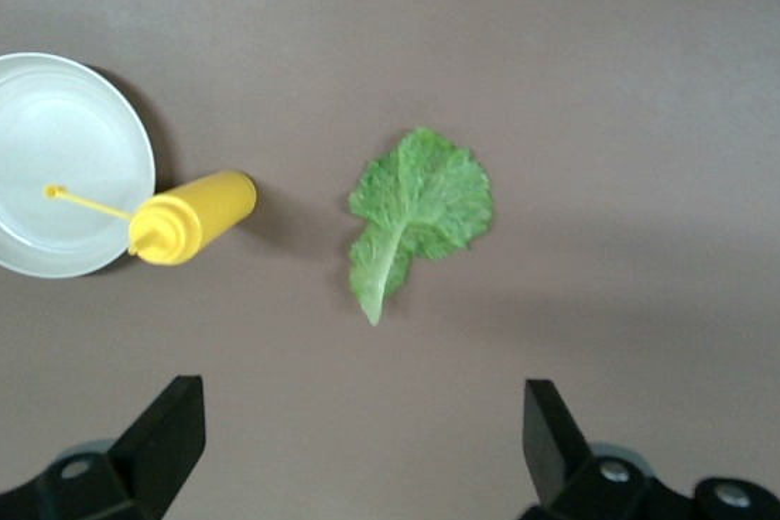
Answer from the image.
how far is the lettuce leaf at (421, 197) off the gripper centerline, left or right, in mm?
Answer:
It comes to 29 mm to the right.
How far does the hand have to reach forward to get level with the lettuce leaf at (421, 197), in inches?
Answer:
12.6 in more.
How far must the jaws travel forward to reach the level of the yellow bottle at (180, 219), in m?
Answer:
Approximately 0.195 m.
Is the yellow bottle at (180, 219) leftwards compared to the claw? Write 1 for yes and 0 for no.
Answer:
1
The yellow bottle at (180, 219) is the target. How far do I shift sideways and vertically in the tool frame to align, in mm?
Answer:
Move the gripper 133 mm to the left and 20 mm up.
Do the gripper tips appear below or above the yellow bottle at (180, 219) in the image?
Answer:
The gripper tips appear below the yellow bottle at (180, 219) in the image.
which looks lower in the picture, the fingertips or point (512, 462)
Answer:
Point (512, 462) is lower in the picture.
